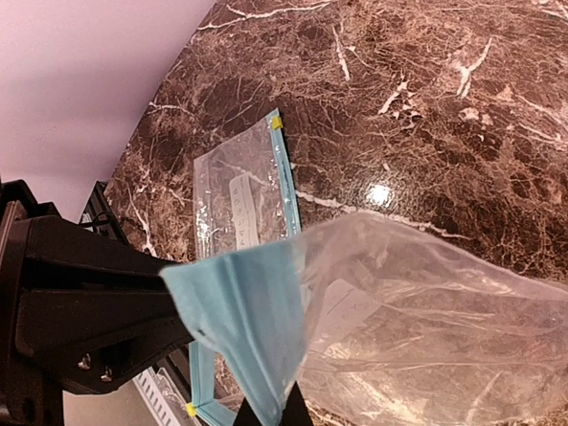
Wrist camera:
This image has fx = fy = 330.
How far does the spot at 471,79 lie from the point of view of this shot?
Roughly 22.7 centimetres from the viewpoint.
From the camera, how far is the spot at 33,40?
I'd estimate 37.4 centimetres.
Check whether the distance from the camera to the spot at 21,275 exceeds 3 centimetres.
yes
Depth of the spot at 312,81 from the viewer?
Close to 32.3 centimetres.
Give me the range from the camera to the spot at 453,278.
About 20.4 centimetres.
